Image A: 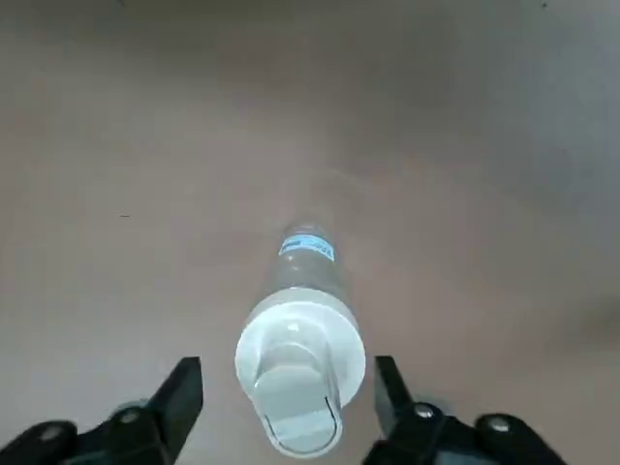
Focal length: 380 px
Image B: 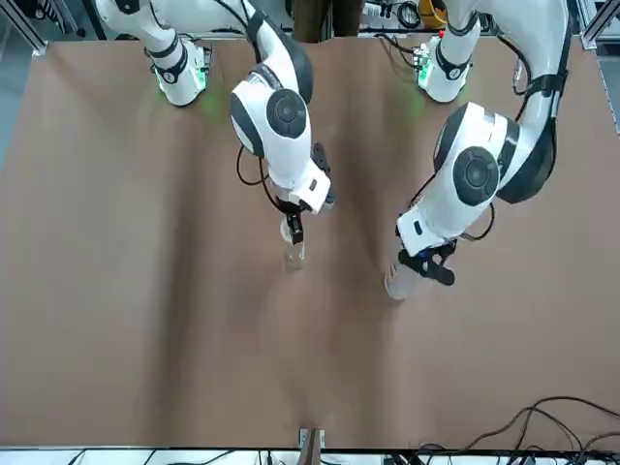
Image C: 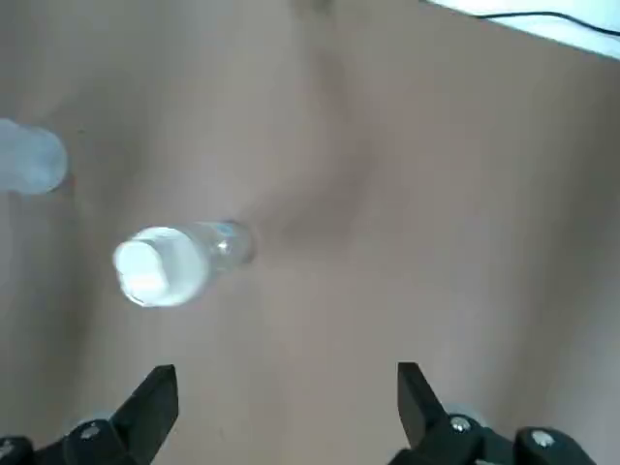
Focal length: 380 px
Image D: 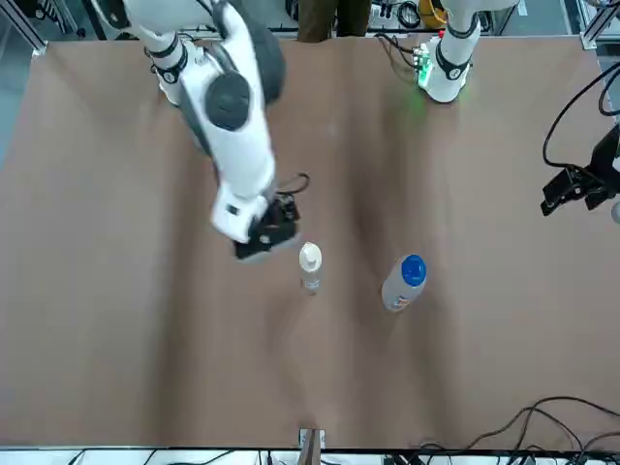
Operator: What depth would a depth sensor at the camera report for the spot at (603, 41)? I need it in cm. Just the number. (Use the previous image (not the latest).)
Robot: 50.0
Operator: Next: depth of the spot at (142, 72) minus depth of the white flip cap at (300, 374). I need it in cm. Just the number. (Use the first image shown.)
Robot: 22.4
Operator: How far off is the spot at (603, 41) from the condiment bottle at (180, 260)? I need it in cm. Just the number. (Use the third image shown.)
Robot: 60.2
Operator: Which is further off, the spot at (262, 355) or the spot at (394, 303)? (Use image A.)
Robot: spot at (394, 303)
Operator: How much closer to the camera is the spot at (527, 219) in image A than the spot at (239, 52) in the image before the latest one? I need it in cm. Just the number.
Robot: 11.7
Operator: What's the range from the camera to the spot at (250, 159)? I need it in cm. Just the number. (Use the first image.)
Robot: 37.3
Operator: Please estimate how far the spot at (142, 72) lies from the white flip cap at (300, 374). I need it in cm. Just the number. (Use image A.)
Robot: 34.3
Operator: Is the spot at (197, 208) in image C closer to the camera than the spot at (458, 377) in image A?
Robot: no
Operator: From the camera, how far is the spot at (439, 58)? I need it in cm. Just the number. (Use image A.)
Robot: 35.6
